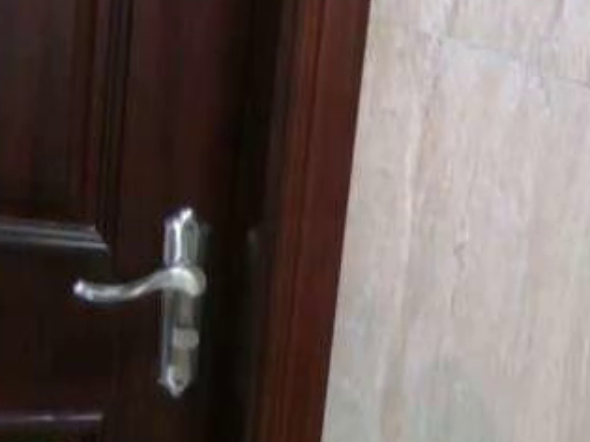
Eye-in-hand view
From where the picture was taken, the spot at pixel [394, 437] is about 60.1 centimetres away.
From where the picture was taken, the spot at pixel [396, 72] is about 57.0 centimetres away.
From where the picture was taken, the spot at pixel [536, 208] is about 63.4 centimetres away.
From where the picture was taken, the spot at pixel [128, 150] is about 58.5 centimetres away.
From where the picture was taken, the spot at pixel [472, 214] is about 60.9 centimetres away.
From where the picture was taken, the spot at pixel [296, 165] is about 53.3 centimetres away.
